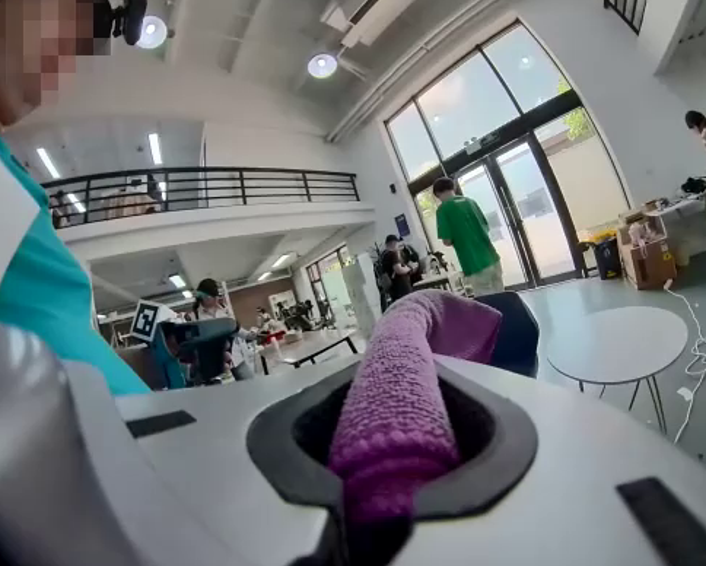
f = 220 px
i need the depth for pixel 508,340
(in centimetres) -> Looking through the camera, pixel 508,340 is about 97.0 cm away.
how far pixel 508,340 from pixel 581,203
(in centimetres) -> The direct distance between pixel 508,340 and pixel 581,203 works out to 298.6 cm.
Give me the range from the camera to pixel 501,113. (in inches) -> Pixel 501,113 is at a depth of 94.2 in.
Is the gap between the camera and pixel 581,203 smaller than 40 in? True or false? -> false
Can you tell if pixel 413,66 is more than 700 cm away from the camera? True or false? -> false
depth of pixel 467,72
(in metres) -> The camera is separated from pixel 467,72 by 2.497 m.
